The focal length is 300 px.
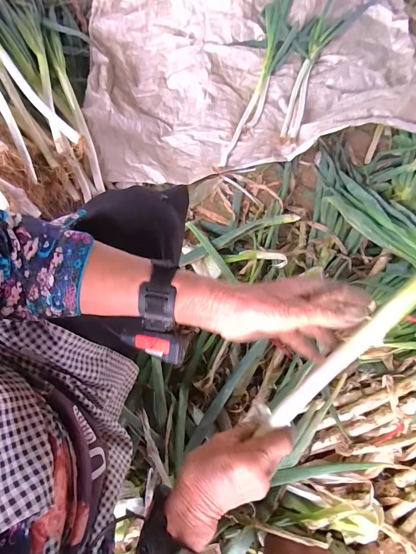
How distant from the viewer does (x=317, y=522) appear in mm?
574

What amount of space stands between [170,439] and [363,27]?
5.120ft

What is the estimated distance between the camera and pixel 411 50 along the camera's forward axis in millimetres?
1239

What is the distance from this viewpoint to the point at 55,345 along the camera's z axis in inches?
13.31

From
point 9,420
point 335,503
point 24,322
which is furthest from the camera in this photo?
point 335,503

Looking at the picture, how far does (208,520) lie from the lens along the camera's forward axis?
0.292 m

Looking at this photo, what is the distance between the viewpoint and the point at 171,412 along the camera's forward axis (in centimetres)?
66.0

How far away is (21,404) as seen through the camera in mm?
257

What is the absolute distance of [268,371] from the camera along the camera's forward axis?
702 millimetres

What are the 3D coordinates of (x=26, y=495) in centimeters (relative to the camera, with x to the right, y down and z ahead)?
(-14.0, 16.9, 21.1)

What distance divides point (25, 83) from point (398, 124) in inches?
43.78

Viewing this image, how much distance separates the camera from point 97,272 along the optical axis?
0.951ft

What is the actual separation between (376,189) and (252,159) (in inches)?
15.05

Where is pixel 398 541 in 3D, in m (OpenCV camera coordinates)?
(0.381, 0.541, 0.600)

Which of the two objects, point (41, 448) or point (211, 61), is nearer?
point (41, 448)

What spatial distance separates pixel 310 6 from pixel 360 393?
1265 millimetres

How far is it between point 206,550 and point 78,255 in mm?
664

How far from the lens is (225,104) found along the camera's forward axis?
3.531 feet

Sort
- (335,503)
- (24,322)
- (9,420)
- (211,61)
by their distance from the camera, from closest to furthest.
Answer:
(9,420) < (24,322) < (335,503) < (211,61)

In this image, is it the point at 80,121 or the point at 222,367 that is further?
the point at 80,121

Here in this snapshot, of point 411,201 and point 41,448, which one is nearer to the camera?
point 41,448

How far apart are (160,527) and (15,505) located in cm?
15.0

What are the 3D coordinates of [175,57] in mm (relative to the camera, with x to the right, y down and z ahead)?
(-122, -754, 1114)
